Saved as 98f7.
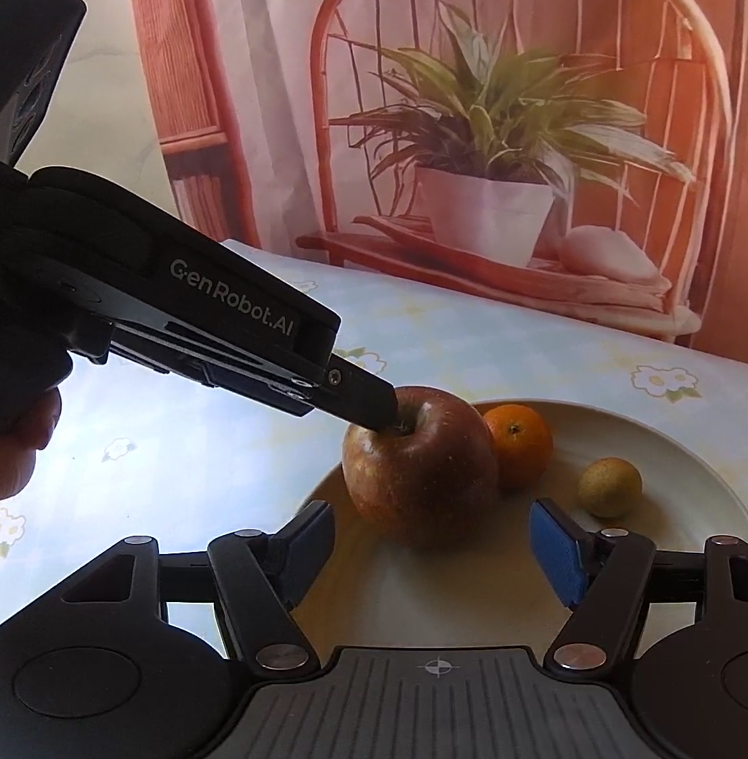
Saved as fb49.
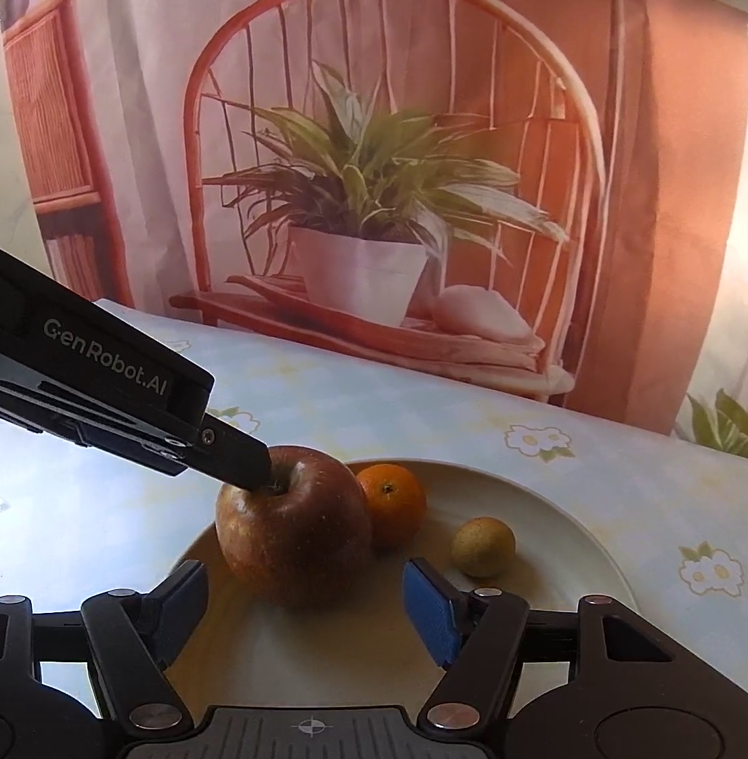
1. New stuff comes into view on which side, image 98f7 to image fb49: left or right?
Right
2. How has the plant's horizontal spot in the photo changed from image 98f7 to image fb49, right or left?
Left
